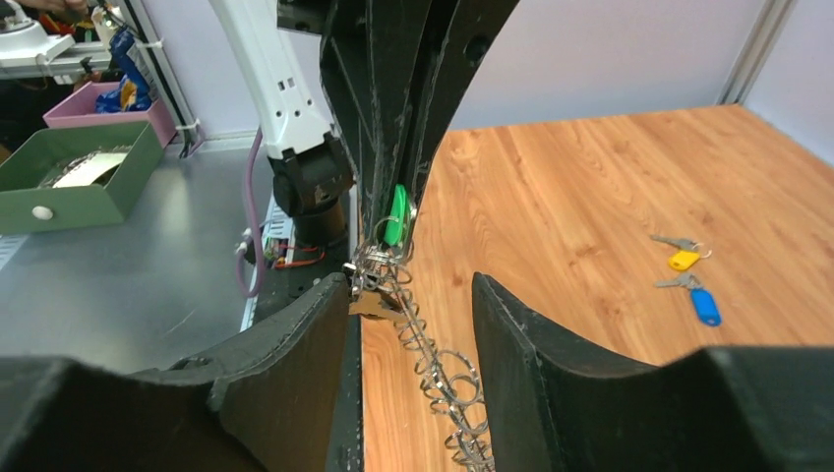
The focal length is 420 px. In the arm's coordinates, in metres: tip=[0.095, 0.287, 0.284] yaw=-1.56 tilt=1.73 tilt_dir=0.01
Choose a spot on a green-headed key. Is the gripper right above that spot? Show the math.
Green-headed key: at (396, 215)
Going straight down, the gripper lands: below the picture
Gap right in the picture ≈ 0.000 m
Gap up in the picture ≈ 0.020 m
Picture right, in the arm's axes = (cos(yaw), sin(yaw)) = (cos(-1.56), sin(-1.56)) = (0.011, -1.000)
Picture up, in the arm's axes = (-sin(yaw), cos(yaw)) = (1.000, 0.011)
Move = gap right × picture right + gap up × picture up = 0.000 × (0.011, -1.000) + 0.020 × (1.000, 0.011) = (0.020, 0.000) m
New position = tip + move = (0.095, 0.287) + (0.020, 0.000) = (0.115, 0.287) m
Distance to move = √(0.020² + 0.000²) = 0.02000 m
Lined up (within 0.02 m)? 0.02000 ≥ 0.02, so no
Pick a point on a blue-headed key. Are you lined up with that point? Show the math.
Blue-headed key: at (705, 306)
Going straight down, the gripper lands: below the picture
Gap right in the picture ≈ 0.313 m
Gap up in the picture ≈ 0.190 m
Picture right, in the arm's axes = (cos(yaw), sin(yaw)) = (cos(-1.56), sin(-1.56)) = (0.011, -1.000)
Picture up, in the arm's axes = (-sin(yaw), cos(yaw)) = (1.000, 0.011)
Move = gap right × picture right + gap up × picture up = 0.313 × (0.011, -1.000) + 0.190 × (1.000, 0.011) = (0.193, -0.311) m
New position = tip + move = (0.095, 0.287) + (0.193, -0.311) = (0.288, -0.024) m
Distance to move = √(0.193² + (-0.311)²) = 0.366 m
Lined up (within 0.02 m)? 0.366 ≥ 0.02, so no
